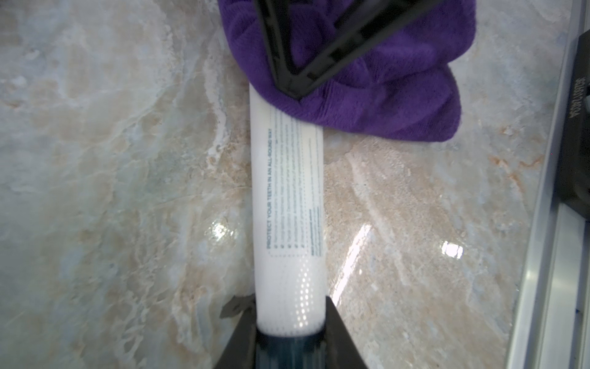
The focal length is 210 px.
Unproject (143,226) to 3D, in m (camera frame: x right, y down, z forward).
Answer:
(-0.070, 0.018, 0.098)

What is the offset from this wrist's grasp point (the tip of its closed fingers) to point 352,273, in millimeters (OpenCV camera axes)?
(32, -6, 16)

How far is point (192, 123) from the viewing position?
0.11 m

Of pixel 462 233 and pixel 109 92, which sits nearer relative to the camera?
pixel 109 92

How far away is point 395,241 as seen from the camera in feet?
0.40

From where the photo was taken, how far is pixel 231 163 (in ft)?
0.37

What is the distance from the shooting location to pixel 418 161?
0.453 feet

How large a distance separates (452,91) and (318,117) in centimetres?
9.7

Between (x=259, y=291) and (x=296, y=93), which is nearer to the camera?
(x=259, y=291)

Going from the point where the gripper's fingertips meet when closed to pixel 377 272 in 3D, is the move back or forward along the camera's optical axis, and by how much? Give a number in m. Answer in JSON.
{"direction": "forward", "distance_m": 0.019}

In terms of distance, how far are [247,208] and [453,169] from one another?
0.14 meters

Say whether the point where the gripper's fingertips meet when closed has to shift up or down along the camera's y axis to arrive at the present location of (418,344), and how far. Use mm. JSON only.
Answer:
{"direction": "down", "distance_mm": 28}

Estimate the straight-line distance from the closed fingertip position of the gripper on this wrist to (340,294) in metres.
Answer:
0.03

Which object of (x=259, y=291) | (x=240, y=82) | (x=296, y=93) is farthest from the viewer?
(x=240, y=82)

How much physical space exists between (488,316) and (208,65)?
217mm

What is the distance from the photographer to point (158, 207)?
10.1cm

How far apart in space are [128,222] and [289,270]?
0.08 metres

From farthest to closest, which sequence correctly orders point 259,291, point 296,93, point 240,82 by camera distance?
point 240,82
point 296,93
point 259,291

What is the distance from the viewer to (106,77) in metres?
0.11

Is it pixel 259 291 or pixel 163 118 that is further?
pixel 163 118

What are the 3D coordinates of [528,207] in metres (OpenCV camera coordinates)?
(0.168, 0.015, 0.147)

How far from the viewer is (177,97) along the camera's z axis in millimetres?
116

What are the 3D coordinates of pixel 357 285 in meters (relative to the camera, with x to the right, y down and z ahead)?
(0.035, 0.050, 0.110)

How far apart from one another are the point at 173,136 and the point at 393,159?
0.433 ft

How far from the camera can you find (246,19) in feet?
0.34

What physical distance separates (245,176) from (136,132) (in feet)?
0.20

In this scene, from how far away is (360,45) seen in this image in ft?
0.23
